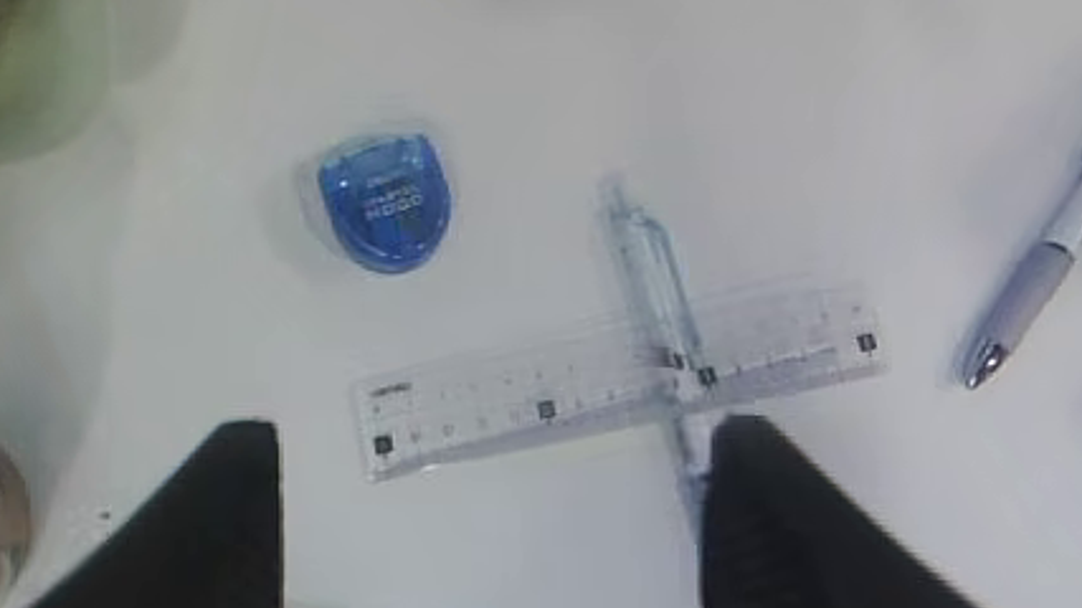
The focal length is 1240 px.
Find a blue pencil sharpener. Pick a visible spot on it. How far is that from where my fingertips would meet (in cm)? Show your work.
Where the fingertips would meet: pixel (497, 506), depth ≈ 12.0 cm
Blue pencil sharpener: pixel (383, 183), depth ≈ 37.2 cm
Ahead = object depth - fingertip depth = 37.2 - 12.0 = 25.2 cm
Right of the fingertips ≈ -2.9 cm
Down from the fingertips ≈ -3.0 cm
Distance = √(ahead² + right² + down²) = √(25.2² + (-2.9)² + (-3.0)²) = 25.5 cm
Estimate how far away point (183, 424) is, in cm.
36.6
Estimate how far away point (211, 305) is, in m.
0.38
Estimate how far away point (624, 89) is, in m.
0.41
